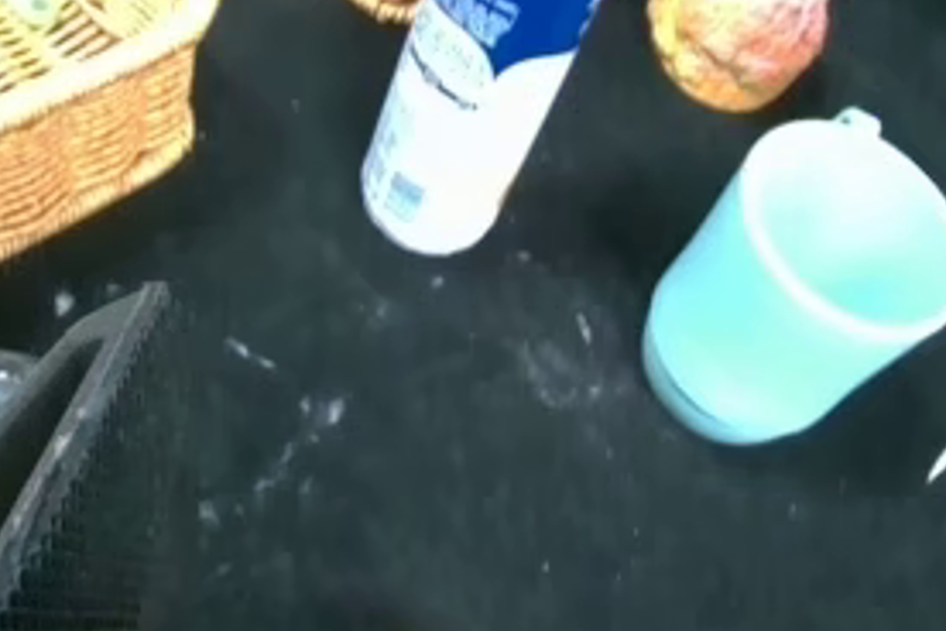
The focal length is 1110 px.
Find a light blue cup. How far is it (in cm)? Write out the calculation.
Location: (786, 358)
Opposite edges: (652, 383), (926, 177)
Size in the image = √((926 − 652)² + (383 − 177)²) = 343 px
Physical size ≈ 11.3 cm
Depth = focal length × physical size ÷ size in the image = 1110 × 11.3 ÷ 343 = 36.6 cm
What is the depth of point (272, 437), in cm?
34.6
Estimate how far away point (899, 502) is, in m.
0.409
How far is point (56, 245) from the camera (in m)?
0.356
